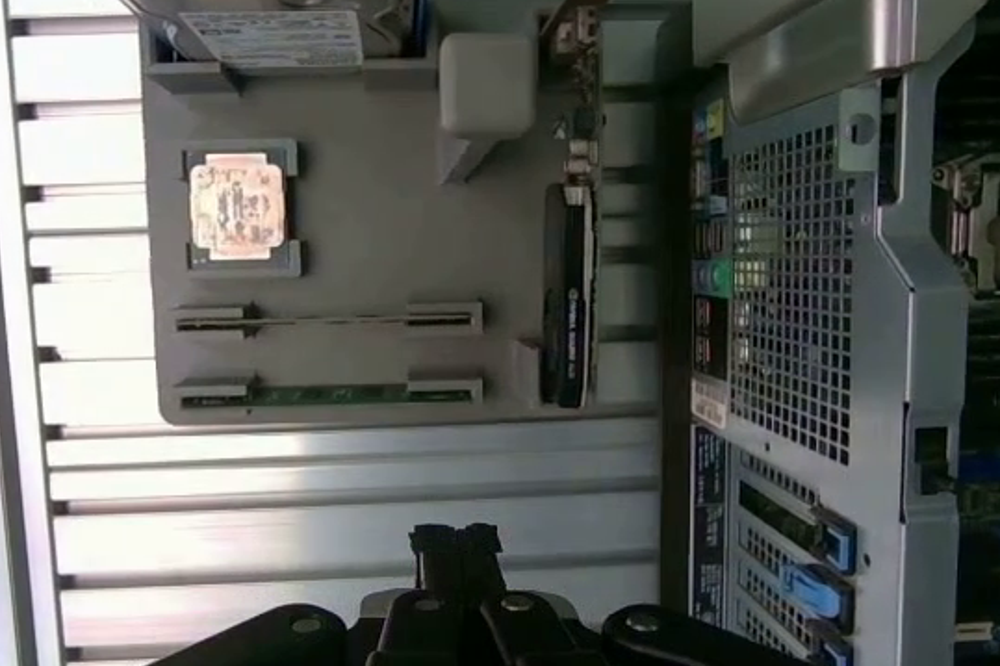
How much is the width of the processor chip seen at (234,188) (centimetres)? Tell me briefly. roughly 4.4 cm
